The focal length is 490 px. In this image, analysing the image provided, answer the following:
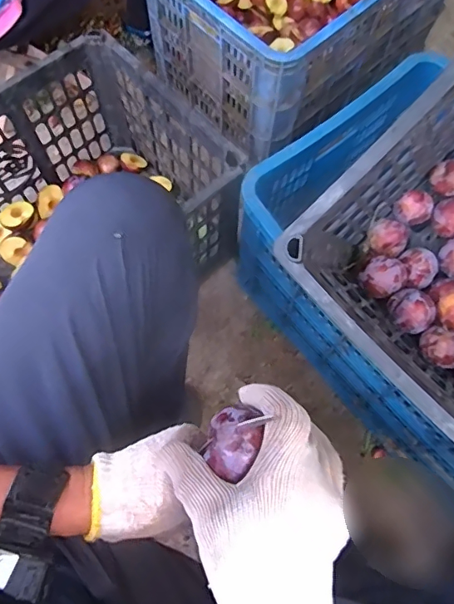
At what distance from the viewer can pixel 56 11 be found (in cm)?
73.8

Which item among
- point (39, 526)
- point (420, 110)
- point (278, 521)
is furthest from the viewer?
point (420, 110)

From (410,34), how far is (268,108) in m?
0.377

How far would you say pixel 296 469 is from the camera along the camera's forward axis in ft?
1.043

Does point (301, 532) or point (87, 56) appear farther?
point (87, 56)

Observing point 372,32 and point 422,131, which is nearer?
point 422,131

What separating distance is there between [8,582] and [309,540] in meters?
0.192

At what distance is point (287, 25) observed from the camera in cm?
92.3

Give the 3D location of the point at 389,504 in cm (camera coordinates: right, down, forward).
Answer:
(24.5, 30.4, 79.0)

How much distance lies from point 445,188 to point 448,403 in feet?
0.940

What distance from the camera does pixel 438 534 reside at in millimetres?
734

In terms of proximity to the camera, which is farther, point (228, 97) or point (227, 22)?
point (228, 97)

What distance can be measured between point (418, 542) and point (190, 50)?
0.876 meters

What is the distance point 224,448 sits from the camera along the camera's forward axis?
338 mm

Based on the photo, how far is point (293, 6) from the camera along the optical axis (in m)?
0.952

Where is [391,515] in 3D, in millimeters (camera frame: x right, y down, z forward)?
(246, 319, 787)

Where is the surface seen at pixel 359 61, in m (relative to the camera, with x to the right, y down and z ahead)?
(0.240, -0.439, 0.876)

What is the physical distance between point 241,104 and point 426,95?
1.553ft

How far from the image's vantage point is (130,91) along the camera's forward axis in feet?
2.604

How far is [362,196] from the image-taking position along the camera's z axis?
1.813 feet

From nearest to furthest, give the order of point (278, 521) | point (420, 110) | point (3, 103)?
point (278, 521)
point (420, 110)
point (3, 103)

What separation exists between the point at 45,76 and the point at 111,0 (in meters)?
0.559

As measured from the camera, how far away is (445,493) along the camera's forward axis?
0.756 meters
